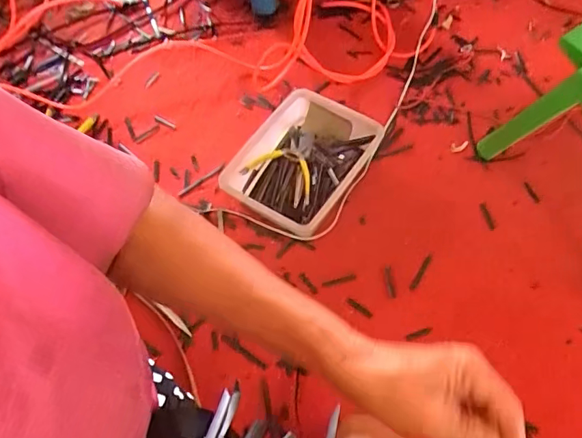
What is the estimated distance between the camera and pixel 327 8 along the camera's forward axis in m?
1.267

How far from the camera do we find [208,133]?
1.152m

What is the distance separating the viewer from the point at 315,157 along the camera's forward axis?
102.2 centimetres

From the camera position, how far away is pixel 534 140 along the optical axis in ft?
3.257

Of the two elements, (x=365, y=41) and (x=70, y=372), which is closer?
(x=70, y=372)

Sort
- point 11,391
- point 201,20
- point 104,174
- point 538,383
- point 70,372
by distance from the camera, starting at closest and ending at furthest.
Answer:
point 11,391, point 70,372, point 104,174, point 538,383, point 201,20

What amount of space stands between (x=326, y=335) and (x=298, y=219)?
1.991ft

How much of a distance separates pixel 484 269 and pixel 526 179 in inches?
7.59

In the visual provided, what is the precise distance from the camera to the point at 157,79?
4.162 ft

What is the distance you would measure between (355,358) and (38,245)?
19.2 cm

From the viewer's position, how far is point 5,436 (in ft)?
0.767

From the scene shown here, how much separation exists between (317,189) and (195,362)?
378 millimetres

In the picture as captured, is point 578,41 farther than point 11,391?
Yes

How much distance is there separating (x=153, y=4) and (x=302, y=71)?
0.545 meters

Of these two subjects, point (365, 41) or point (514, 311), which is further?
point (365, 41)

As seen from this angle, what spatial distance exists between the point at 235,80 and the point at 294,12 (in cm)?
19.6

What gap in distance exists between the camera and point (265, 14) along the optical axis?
1.234 m

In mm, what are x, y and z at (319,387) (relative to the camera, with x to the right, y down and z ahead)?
(45, 265, 794)

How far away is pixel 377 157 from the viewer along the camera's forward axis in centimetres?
103.1

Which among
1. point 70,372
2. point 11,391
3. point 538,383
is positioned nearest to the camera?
point 11,391

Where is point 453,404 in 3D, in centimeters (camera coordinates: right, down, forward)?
(10.0, 11.4, 30.6)

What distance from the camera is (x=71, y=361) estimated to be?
28.0 cm

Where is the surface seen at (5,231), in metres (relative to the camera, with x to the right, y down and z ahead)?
(-0.131, 0.006, 0.238)
